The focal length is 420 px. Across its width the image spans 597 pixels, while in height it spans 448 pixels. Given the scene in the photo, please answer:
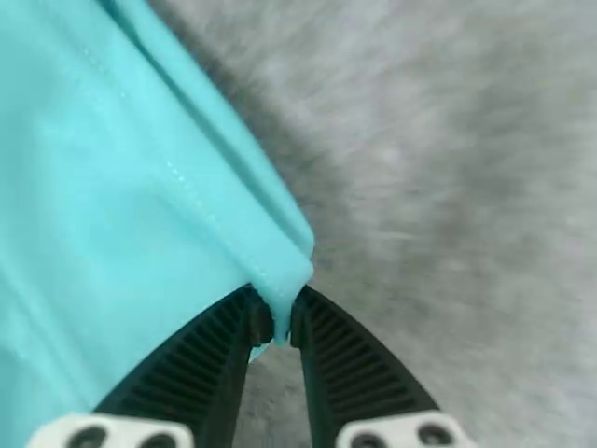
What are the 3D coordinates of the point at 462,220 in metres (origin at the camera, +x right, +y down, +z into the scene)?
(0.056, -0.001, 0.153)

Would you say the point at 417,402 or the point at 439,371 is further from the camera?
the point at 439,371

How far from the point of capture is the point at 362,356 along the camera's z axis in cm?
9.6

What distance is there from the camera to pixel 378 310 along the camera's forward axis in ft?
0.523

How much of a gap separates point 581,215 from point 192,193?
145 millimetres

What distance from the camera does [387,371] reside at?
9.1cm

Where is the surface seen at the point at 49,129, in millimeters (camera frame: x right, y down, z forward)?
(-71, -26, 116)

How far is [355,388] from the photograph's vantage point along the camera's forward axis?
0.285 ft

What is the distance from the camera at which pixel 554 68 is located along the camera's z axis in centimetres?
13.8

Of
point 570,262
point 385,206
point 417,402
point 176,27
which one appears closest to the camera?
point 417,402

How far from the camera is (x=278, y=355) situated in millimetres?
157

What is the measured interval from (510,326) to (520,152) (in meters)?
0.075

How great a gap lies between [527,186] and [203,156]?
0.114m

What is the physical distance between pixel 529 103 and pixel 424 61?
1.63 inches

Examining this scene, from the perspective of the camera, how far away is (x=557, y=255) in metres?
0.168

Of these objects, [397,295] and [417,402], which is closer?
[417,402]

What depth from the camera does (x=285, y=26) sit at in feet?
0.380

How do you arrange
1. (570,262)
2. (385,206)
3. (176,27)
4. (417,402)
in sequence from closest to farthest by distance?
(417,402) → (176,27) → (385,206) → (570,262)

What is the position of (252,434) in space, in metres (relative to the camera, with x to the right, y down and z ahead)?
(-0.022, 0.083, 0.168)

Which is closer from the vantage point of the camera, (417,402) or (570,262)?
(417,402)

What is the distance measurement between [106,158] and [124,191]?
0.011 meters

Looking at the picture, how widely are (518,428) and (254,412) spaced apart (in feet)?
0.430

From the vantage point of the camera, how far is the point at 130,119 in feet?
0.387
